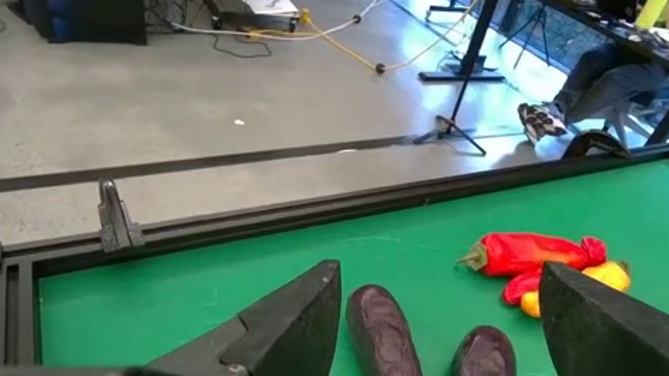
For the fingertips to be even with the red pepper seen at [505, 253], the arm must advance 27 centimetres.
I need to move sideways to line up with the red pepper seen at [505, 253], and the move is 9 centimetres to the right.
